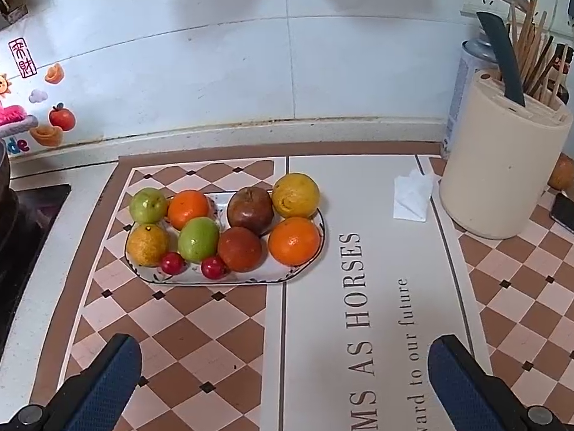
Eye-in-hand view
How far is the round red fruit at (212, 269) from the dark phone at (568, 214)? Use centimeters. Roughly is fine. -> 58 cm
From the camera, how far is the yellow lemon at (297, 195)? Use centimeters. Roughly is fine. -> 45 cm
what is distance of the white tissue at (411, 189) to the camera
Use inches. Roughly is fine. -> 20 in
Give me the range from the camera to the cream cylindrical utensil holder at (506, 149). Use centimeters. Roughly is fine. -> 37 cm
